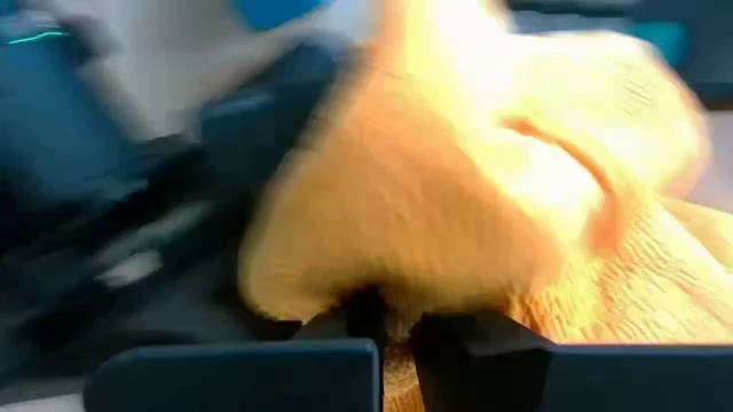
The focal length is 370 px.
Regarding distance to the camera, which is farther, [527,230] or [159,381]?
[527,230]

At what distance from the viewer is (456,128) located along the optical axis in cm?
7.4

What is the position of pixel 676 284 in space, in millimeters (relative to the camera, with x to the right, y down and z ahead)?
(83, 21, 98)

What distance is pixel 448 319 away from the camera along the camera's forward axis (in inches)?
2.68

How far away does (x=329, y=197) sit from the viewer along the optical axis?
76mm

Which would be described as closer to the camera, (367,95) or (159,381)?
(159,381)

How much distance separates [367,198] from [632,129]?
0.077 metres

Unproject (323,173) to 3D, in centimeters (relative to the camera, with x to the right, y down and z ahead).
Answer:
(-0.9, -0.7, 7.5)

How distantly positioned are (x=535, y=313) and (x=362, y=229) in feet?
0.159

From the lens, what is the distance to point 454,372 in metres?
0.057

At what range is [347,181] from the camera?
0.075m

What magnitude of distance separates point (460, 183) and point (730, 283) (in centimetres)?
8.3

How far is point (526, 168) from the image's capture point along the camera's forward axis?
0.080 m

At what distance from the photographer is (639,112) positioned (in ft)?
0.329

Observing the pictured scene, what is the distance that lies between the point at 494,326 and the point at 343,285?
33 mm

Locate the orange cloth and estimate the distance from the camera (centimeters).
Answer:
(458, 195), 7.4 centimeters

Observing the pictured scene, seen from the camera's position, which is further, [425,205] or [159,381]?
[425,205]

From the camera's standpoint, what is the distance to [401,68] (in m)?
0.075
